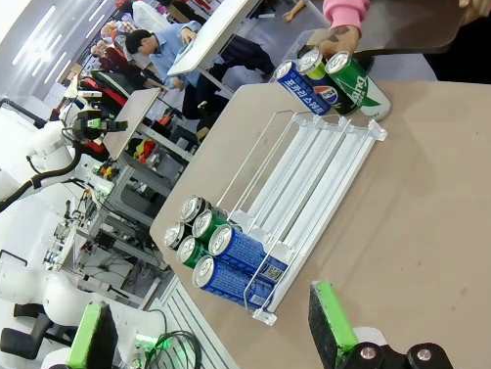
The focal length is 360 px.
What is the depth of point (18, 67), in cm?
393.7
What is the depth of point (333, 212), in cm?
57.5
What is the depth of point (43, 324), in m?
2.831
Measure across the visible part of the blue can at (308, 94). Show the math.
Actual span ≈ 13.7 cm
Opposite edges: (279, 65), (325, 112)
Apparent span = √((325 - 279)² + (112 - 65)²) = 66 px
